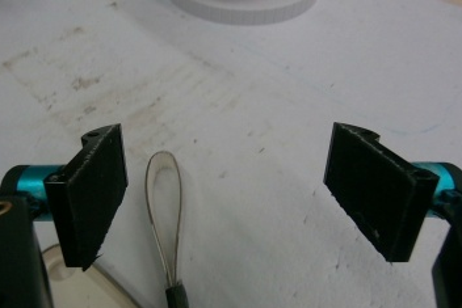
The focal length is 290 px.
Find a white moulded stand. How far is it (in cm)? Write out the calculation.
Position in the image: (227, 13)
Edge pixels: (189, 12), (302, 12)
Apparent size = 302 − 189 = 113 px
True size ≈ 10.9 cm
Distance = focal length × true size / apparent size = 290 × 10.9 / 113 = 28.0 cm
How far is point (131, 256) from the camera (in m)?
0.15
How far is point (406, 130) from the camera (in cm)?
19.8
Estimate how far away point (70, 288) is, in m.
0.14
